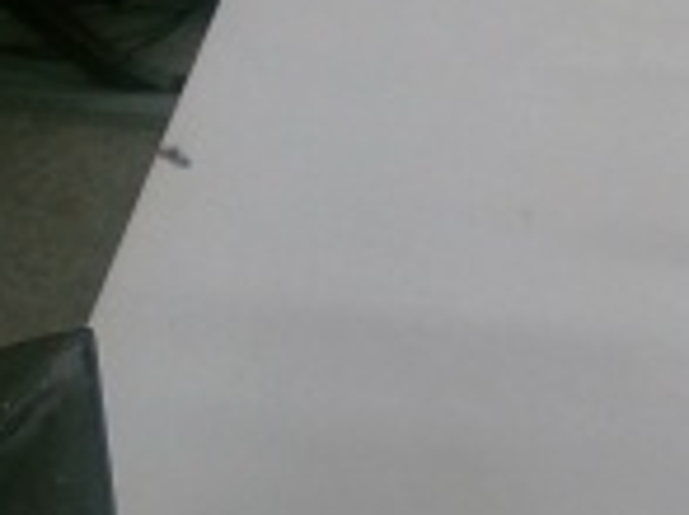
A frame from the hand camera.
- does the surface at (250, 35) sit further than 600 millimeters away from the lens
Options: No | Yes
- No
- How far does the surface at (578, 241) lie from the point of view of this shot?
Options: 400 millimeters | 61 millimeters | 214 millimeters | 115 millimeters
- 214 millimeters
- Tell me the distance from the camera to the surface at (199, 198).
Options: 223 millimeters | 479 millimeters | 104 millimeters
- 223 millimeters
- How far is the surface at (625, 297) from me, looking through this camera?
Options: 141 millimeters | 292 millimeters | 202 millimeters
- 202 millimeters
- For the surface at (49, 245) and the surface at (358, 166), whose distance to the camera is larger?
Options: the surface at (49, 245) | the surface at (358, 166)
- the surface at (49, 245)
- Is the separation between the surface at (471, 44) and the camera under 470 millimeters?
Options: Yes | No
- Yes
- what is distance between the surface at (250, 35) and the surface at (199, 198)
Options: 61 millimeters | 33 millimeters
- 61 millimeters
